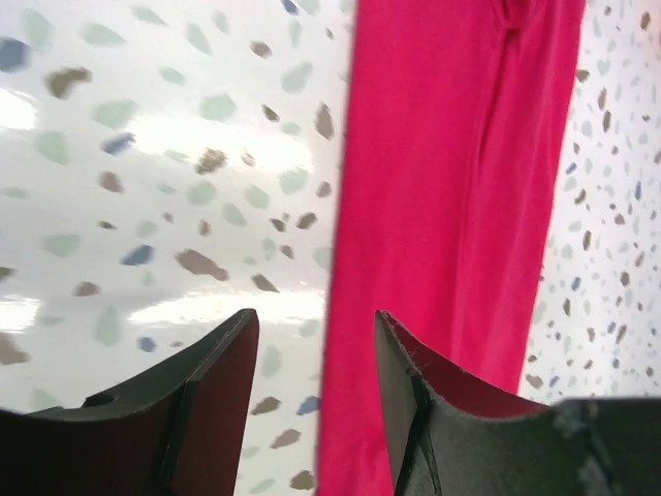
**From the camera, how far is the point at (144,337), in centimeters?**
About 21.9 cm.

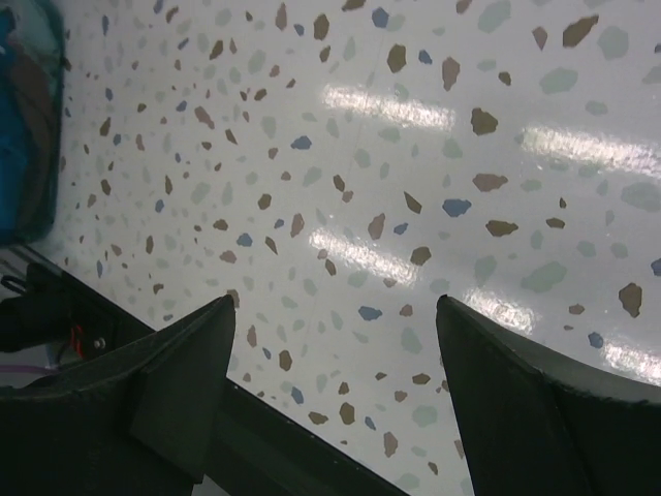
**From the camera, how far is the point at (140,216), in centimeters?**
About 43.9 cm.

